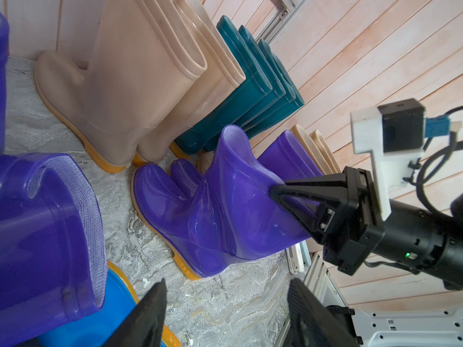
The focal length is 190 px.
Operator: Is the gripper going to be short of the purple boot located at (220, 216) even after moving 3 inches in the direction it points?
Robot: yep
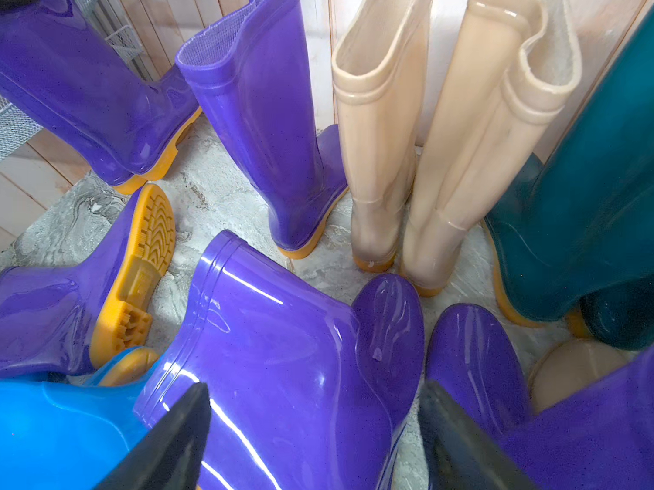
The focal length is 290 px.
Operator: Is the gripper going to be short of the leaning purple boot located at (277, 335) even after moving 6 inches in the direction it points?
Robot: nope
